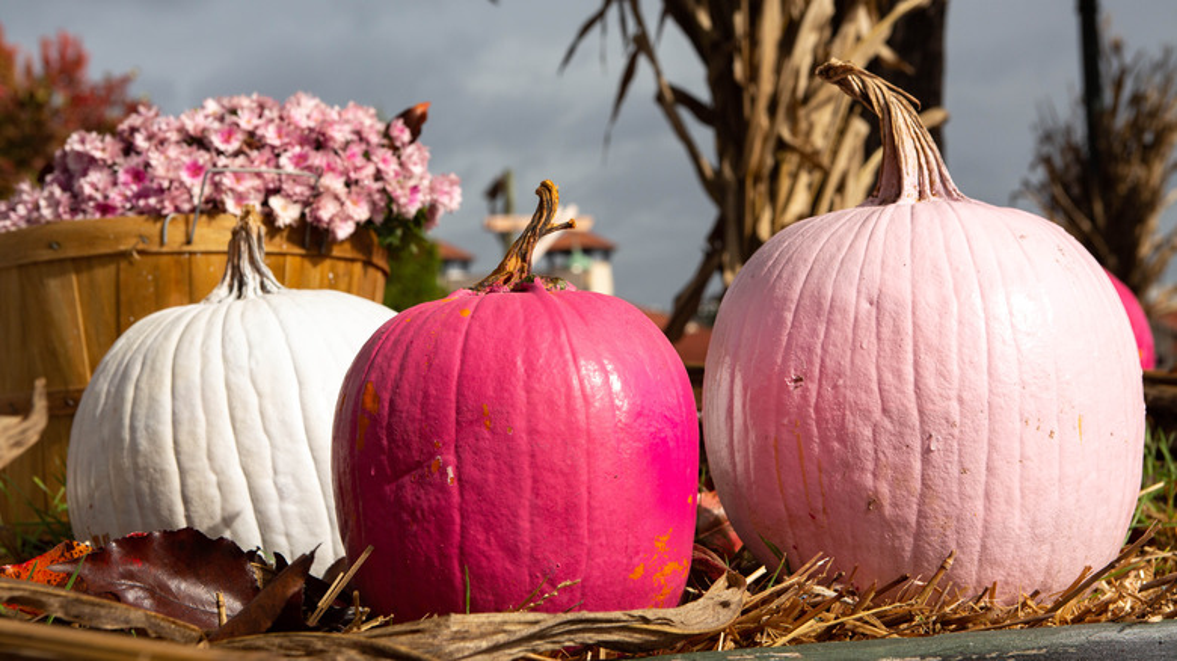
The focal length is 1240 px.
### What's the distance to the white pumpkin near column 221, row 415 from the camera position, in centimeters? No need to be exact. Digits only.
88

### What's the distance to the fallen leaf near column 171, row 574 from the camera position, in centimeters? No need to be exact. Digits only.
72

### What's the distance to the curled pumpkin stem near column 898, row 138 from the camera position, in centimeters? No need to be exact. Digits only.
83

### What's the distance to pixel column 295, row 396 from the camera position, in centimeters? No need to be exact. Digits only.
88

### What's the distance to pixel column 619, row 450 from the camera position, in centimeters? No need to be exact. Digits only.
70

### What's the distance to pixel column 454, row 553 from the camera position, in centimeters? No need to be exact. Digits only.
69

